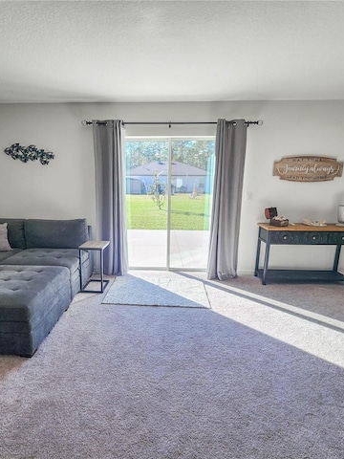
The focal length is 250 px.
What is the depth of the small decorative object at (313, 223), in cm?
336.6
